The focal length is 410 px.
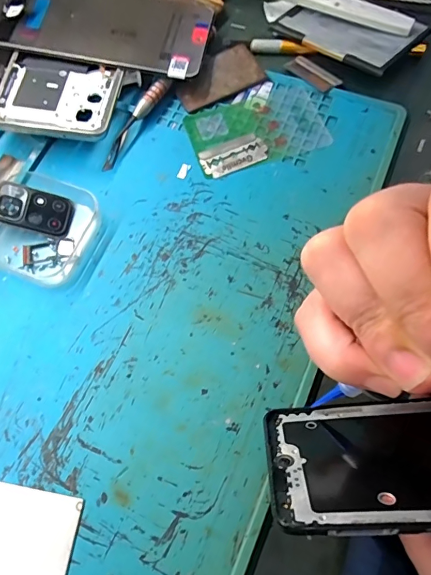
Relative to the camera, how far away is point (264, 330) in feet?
0.747

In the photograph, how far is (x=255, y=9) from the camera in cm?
34.5

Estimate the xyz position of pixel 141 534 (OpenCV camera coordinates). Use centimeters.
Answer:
(-3.5, 11.6, 17.7)

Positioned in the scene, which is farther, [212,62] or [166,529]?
[212,62]

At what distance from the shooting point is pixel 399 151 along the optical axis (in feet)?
0.946

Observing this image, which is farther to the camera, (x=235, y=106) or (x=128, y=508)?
(x=235, y=106)

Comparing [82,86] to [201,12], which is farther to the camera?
[201,12]

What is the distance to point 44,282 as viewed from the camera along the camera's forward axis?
0.234m

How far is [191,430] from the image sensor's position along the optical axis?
201 mm

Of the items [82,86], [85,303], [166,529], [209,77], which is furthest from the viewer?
[209,77]

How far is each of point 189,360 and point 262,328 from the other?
43mm

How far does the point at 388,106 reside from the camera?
0.301 meters

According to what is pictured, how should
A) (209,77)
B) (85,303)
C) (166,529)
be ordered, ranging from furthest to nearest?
1. (209,77)
2. (85,303)
3. (166,529)

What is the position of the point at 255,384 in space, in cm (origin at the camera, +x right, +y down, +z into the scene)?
(2.0, 5.2, 21.4)

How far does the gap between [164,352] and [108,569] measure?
10.8cm

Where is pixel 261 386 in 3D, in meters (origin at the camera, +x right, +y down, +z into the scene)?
(0.023, 0.053, 0.214)

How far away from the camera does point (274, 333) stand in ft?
0.744

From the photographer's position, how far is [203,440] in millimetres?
199

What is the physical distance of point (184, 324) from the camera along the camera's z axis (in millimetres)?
228

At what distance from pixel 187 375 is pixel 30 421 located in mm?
86

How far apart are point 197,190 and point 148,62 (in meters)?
0.093

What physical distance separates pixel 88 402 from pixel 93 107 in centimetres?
18.2

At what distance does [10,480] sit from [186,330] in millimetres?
118
